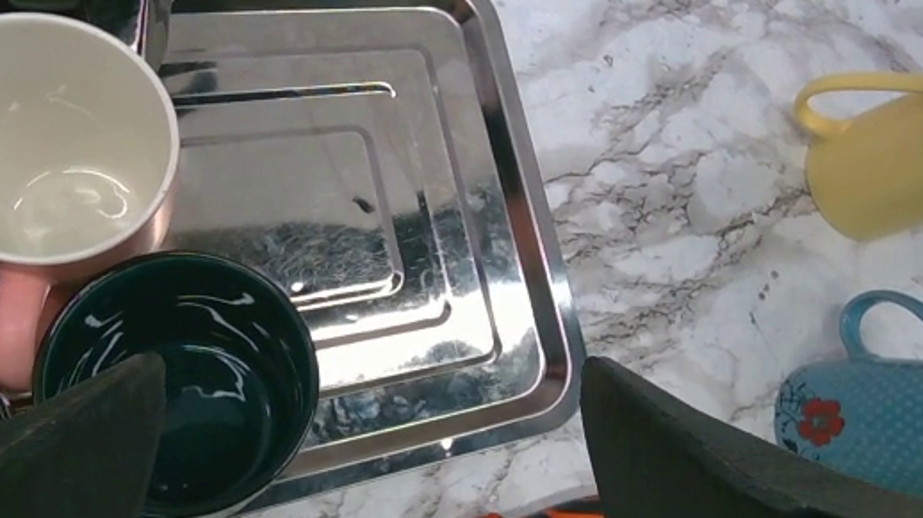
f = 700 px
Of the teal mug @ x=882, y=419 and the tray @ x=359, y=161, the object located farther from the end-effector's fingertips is the teal mug.
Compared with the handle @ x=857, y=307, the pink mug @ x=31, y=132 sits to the left in the photo.
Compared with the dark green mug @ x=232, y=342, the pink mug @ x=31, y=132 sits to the left in the photo.
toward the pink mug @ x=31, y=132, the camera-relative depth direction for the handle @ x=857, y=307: closer
